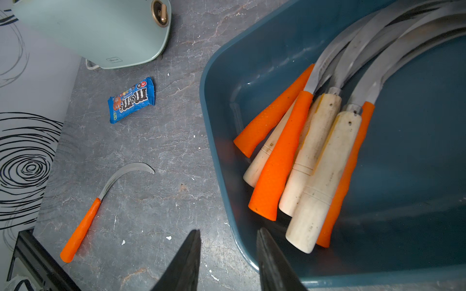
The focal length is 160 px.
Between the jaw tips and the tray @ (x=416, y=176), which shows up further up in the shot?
the tray @ (x=416, y=176)
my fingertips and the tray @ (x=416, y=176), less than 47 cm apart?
yes
